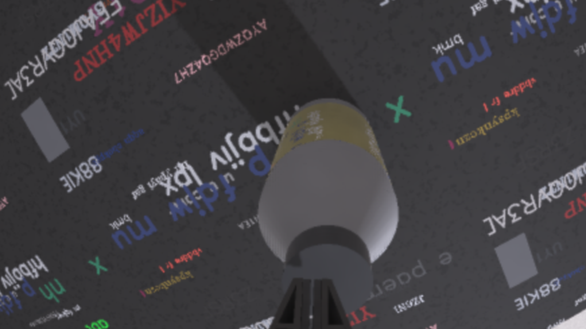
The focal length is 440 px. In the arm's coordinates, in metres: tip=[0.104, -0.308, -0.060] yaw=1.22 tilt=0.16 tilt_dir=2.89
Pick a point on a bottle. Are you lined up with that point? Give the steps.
Bottle: at (329, 201)
Going straight down, the gripper lands at: (313, 277)
Gap right in the picture ≈ 0.004 m
Gap up in the picture ≈ 0.015 m
Picture right, in the arm's axes = (cos(yaw), sin(yaw)) = (cos(1.22), sin(1.22)) = (0.344, 0.939)
Picture up, in the arm's axes = (-sin(yaw), cos(yaw)) = (-0.939, 0.344)
Move = gap right × picture right + gap up × picture up = 0.004 × (0.344, 0.939) + 0.015 × (-0.939, 0.344) = (-0.013, 0.009) m
Target = tip + move = (0.104, -0.308) + (-0.013, 0.009) = (0.091, -0.299) m
Length of the move = √((-0.013)² + 0.009²) = 0.016 m
Lined up (within 0.02 m)? 0.016 < 0.02, so yes
